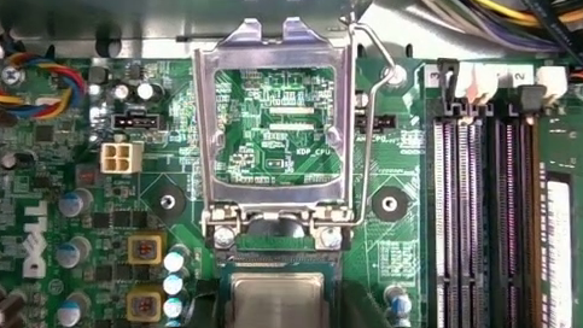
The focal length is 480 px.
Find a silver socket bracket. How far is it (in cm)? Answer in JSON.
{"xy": [302, 50], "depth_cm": 14.0}
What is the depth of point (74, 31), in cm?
16.2
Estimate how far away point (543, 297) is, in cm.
14.4
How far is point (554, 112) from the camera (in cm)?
14.3
